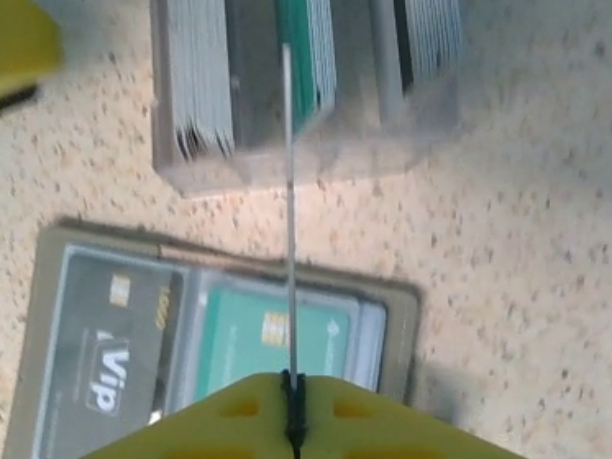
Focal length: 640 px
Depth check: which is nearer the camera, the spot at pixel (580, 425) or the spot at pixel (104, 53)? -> spot at pixel (580, 425)
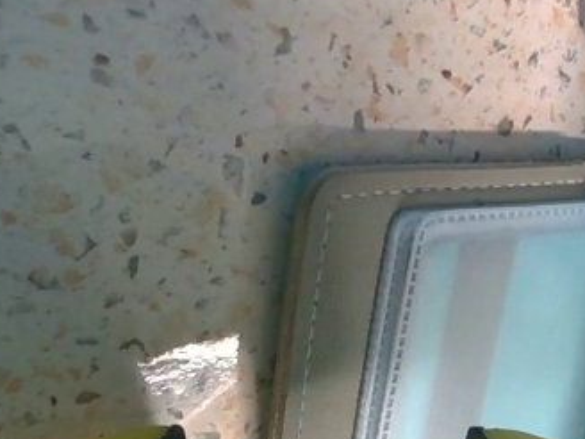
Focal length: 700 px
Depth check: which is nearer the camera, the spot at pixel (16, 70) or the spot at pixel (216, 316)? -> spot at pixel (16, 70)
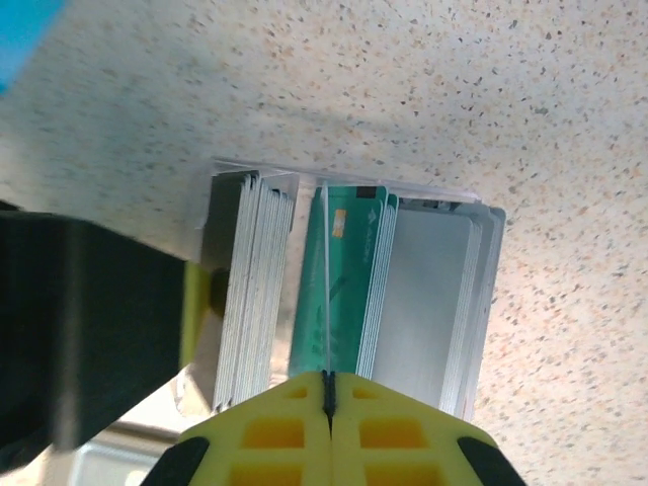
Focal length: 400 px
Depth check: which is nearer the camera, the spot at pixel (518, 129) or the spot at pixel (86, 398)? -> spot at pixel (86, 398)
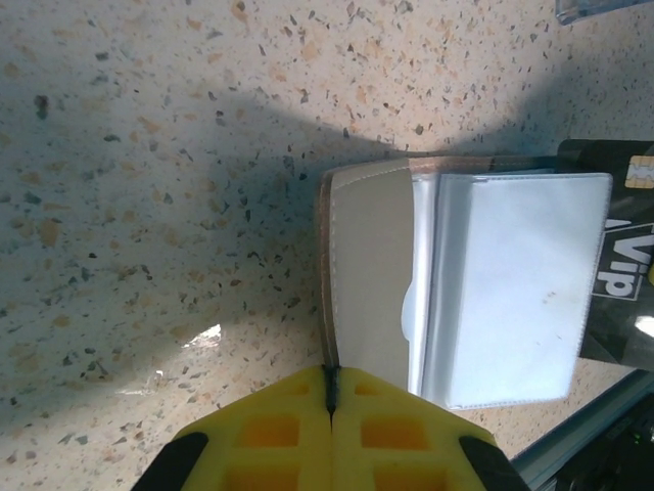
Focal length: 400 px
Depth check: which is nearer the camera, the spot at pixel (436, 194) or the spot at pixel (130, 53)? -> spot at pixel (130, 53)
